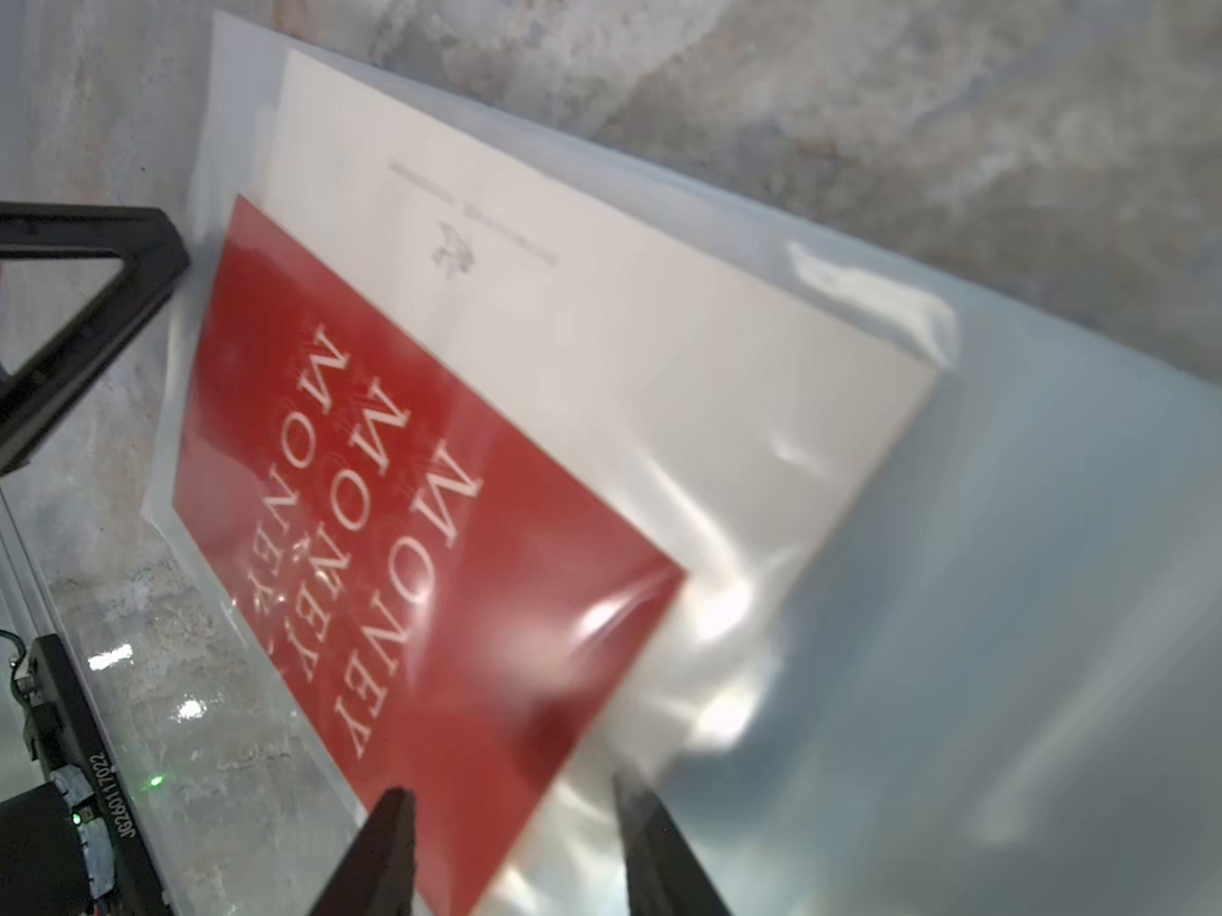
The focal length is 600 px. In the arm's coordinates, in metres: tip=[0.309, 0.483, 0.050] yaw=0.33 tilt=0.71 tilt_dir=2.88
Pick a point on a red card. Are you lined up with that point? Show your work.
Red card: pixel (451, 598)
Spot straight below the gripper: (574, 784)
Gap right in the image ≈ -0.027 m
Gap up in the image ≈ 0.026 m
Image right, in the arm's axes = (cos(yaw), sin(yaw)) = (cos(0.33), sin(0.33)) = (0.946, 0.324)
Image up, in the arm's axes = (-sin(yaw), cos(yaw)) = (-0.324, 0.946)
Move = gap right * image right + gap up * image up = -0.027 * (0.946, 0.324) + 0.026 * (-0.324, 0.946) = (-0.034, 0.016) m
New position = tip + move = (0.309, 0.483) + (-0.034, 0.016) = (0.275, 0.499) m
Length of the move = sqrt((-0.034)^2 + 0.016^2) = 0.038 m
Lined up (within 0.02 m)? 0.038 >= 0.02, so no
